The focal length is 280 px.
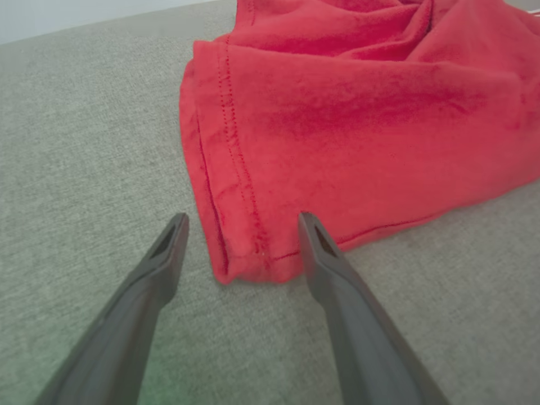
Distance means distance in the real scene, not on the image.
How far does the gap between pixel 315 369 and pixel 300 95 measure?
0.400 ft

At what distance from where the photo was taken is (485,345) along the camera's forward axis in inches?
4.19

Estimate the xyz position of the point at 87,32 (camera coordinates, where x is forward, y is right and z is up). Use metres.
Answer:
(0.210, -0.150, 0.142)

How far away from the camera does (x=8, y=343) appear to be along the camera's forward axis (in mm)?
77

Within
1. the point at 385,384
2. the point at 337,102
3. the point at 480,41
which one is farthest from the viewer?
the point at 480,41

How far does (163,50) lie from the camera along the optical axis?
194 mm

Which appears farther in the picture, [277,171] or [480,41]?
[480,41]

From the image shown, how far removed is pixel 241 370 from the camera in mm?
86

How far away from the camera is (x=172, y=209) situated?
113 millimetres

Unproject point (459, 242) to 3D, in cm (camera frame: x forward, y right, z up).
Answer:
(13.1, 8.7, -1.9)

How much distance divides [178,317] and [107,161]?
83 mm

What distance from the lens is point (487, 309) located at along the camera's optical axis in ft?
0.378

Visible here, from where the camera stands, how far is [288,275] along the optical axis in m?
0.106

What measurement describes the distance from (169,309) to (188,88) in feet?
0.380

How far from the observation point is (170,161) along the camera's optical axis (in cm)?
12.8

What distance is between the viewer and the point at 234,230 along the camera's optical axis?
0.350ft

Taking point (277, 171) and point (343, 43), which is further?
point (343, 43)

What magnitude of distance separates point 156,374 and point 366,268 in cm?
8.9

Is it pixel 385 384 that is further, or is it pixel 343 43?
pixel 343 43

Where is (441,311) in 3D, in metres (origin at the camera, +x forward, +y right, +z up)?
(0.112, 0.068, -0.044)

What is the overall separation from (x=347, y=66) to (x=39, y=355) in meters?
0.183

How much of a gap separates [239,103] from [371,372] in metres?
0.123

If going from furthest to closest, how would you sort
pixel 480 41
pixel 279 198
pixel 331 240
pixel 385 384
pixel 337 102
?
pixel 480 41
pixel 337 102
pixel 279 198
pixel 331 240
pixel 385 384
